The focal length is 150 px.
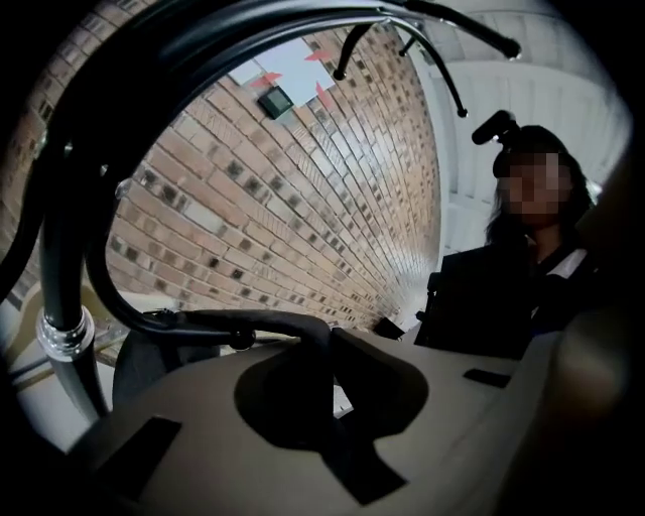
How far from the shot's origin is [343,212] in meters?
0.667

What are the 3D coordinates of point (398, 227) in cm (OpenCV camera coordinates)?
(54.4, -21.3, 100.7)

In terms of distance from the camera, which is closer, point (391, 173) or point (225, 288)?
point (225, 288)

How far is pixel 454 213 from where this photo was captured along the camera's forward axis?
5.141ft

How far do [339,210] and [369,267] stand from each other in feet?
1.685

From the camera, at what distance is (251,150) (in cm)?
36.9

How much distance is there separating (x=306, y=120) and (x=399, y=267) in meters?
1.324

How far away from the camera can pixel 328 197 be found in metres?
0.588

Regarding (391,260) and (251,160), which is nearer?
(251,160)

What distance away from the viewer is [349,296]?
1.028 metres

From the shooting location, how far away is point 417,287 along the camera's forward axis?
2.137 meters

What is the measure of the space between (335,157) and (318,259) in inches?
17.42

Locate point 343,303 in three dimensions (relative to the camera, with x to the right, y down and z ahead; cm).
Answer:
(14.6, 32.7, 102.7)

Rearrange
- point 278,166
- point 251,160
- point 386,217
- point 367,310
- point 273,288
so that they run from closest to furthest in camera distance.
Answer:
point 251,160 → point 278,166 → point 273,288 → point 386,217 → point 367,310

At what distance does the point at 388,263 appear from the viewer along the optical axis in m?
1.150

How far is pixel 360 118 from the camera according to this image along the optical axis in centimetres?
48.9

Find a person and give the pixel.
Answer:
[544,247]

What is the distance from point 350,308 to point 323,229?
73.8 cm
